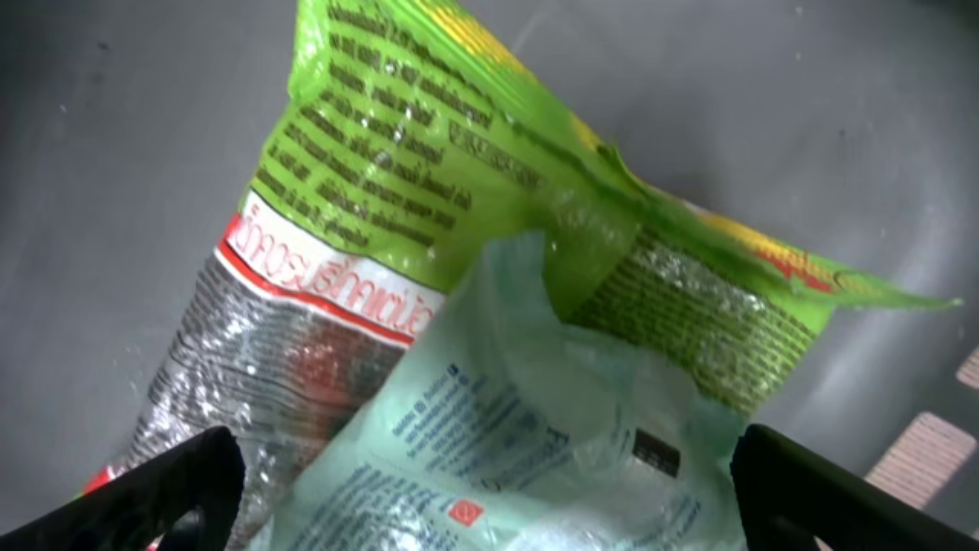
**Question:** Could the fingertips reach the green packet at [491, 178] by traveling at most 7.2 cm in a straight line? Return a boolean.
**Answer:** True

**Question:** If the robot picked up the green packet at [491, 178] and carried it over to the pale white-and-blue plastic snack packet at [536, 441], would it move up or down in the image?
**Answer:** Down.

